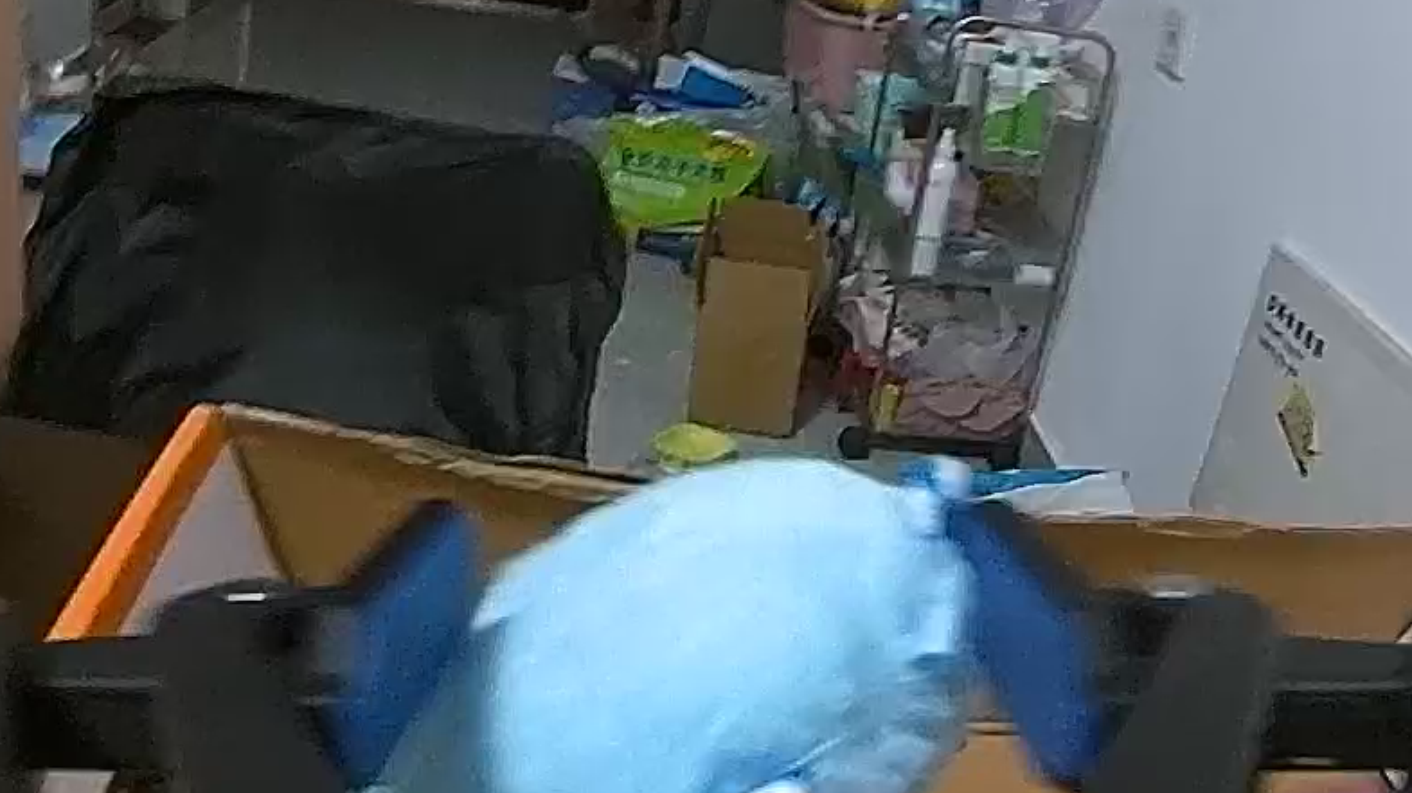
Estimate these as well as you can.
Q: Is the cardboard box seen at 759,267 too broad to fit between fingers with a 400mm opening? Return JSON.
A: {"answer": false}
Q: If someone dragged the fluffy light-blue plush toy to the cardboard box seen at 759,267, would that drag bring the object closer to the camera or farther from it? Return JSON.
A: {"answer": "farther"}
